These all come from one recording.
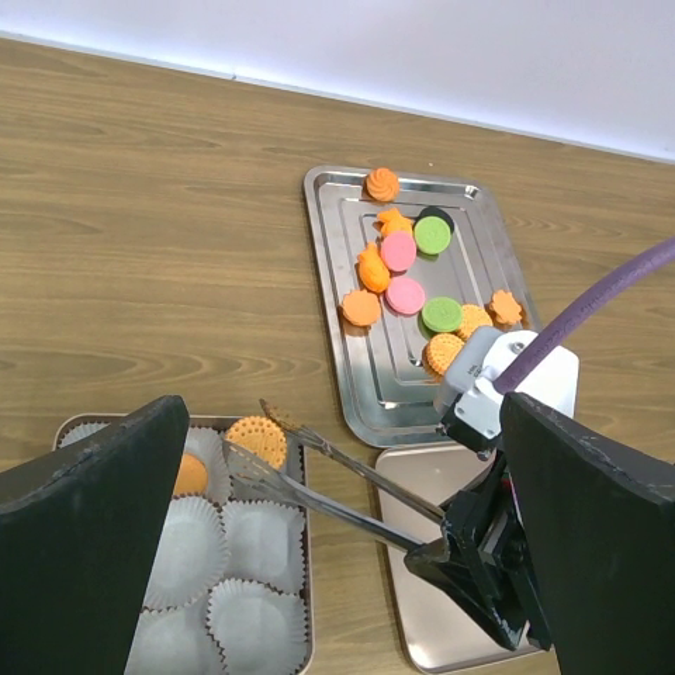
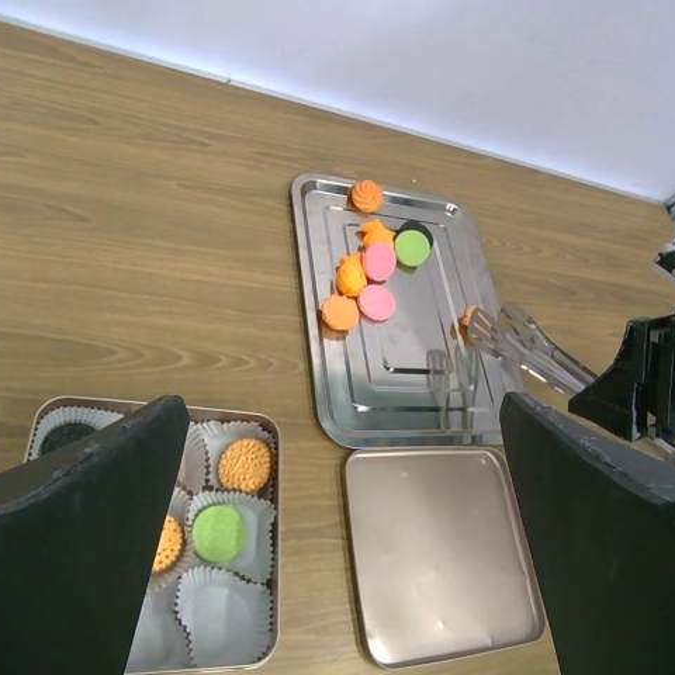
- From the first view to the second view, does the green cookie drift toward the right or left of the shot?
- left
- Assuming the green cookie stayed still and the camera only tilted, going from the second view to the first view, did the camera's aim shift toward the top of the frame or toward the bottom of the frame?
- toward the bottom of the frame
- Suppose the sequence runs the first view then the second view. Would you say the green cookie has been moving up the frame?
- no
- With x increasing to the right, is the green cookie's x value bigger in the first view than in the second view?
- yes
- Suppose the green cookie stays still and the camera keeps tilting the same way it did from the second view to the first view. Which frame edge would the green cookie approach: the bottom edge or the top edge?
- the top edge
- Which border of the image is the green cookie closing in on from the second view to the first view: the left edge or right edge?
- right edge
